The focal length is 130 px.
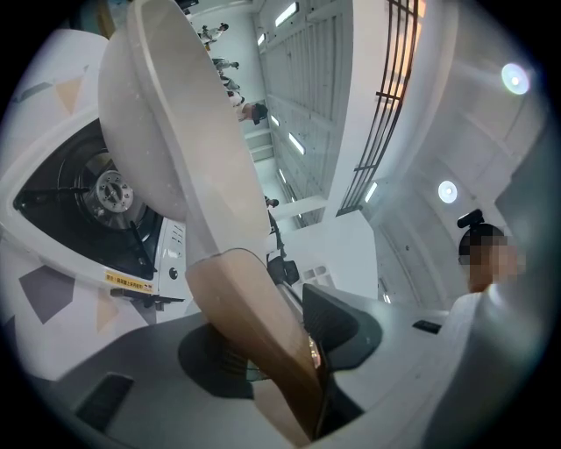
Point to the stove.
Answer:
(96,197)

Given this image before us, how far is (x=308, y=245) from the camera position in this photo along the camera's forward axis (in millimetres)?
3401

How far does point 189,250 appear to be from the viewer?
0.068 meters

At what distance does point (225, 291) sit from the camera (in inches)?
2.31

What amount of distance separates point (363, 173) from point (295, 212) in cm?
193.0

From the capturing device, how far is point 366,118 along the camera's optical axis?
147.0 cm

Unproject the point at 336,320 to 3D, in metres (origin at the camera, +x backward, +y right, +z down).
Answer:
(-0.062, 0.031, 0.054)

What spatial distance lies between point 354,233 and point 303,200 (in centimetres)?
183.2

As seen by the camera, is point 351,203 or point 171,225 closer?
point 171,225

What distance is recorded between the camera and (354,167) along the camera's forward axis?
7.527ft

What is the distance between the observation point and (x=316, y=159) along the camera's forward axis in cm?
333.5

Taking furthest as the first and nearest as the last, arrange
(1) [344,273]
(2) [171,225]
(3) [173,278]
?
(1) [344,273] → (2) [171,225] → (3) [173,278]

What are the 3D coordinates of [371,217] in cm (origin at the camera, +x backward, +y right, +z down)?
(-439.0, 340.7, -26.1)

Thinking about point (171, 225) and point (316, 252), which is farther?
point (316, 252)

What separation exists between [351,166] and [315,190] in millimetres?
1806

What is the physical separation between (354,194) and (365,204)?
4.089 feet

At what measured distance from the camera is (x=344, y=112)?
4.704 feet

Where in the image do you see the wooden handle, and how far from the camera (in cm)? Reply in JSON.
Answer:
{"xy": [251, 306], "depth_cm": 6.0}

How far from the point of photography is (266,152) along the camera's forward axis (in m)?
4.959
